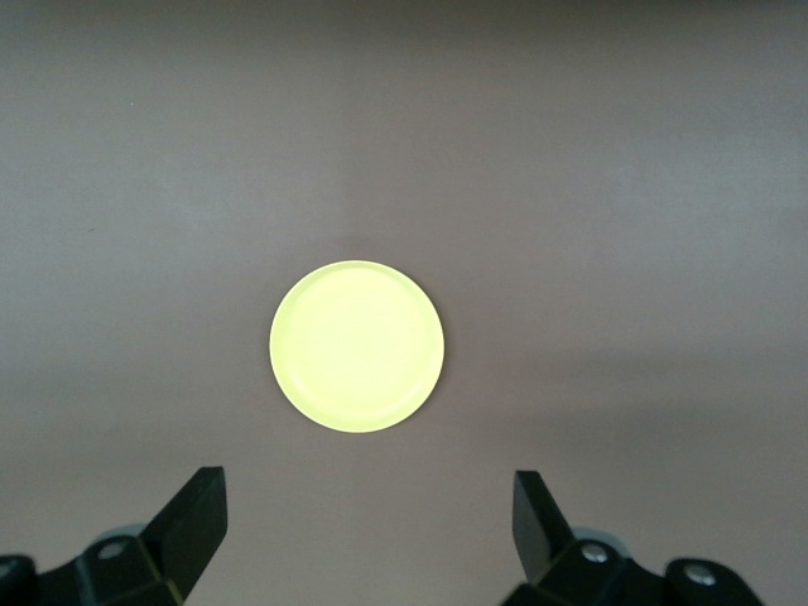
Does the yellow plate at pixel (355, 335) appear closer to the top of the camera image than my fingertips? yes
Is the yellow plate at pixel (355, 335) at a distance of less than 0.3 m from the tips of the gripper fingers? no
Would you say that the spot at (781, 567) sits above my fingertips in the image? no
